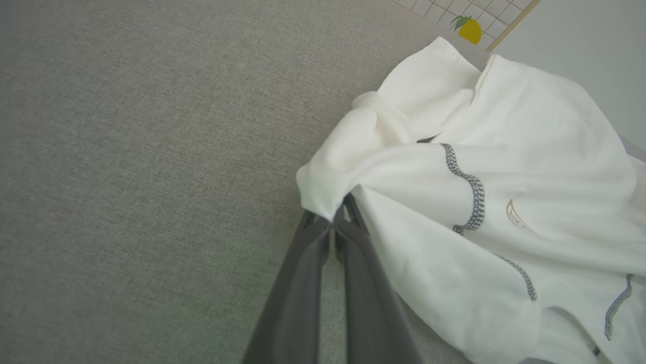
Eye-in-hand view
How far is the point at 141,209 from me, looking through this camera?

13.1 cm.

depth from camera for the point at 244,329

12.7 cm.

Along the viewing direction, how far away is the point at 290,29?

22.4 cm.

